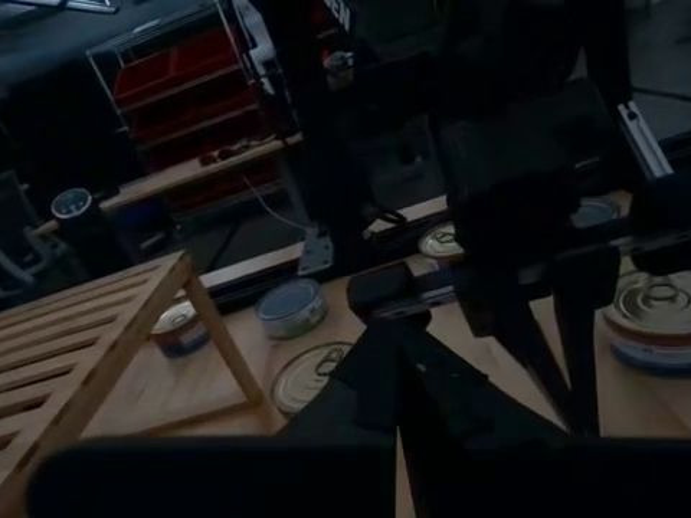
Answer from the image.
> Find the distance between point (200, 192) and the camera. Roughly is fine.
Roughly 3553 millimeters from the viewpoint.
> How far is point (377, 397) from me, looking through this camera? Roughly is fine.
It's about 68 millimeters away.
> What's the camera depth reading for point (88, 448)? Roughly is fine.
35 millimeters, roughly.
> distance camera point (183, 312)
Roughly is fine.
Roughly 619 millimeters.
> Please compute the straight-line distance between point (88, 448) and point (324, 337). Roughly is fine.
About 492 millimeters.
